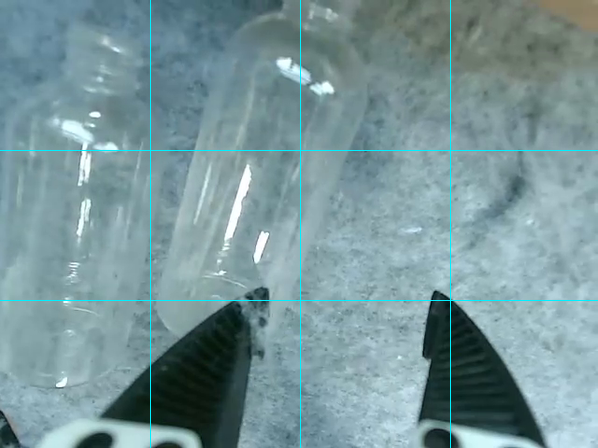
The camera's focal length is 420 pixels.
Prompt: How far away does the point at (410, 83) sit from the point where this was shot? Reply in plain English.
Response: The depth is 0.134 metres.

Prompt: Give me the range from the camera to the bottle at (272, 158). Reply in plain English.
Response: Estimated at 0.145 metres.

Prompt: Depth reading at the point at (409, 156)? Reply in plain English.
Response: I'd say 0.143 metres.

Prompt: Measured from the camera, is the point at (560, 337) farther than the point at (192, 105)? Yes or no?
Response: yes

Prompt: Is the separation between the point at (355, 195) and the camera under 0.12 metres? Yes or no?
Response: no

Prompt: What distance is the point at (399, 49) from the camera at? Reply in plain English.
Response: The camera is 0.130 metres from the point at (399, 49).

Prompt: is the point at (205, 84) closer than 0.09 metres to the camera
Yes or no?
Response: no

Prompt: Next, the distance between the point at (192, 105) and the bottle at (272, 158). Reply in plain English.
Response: It's about 0.031 metres.

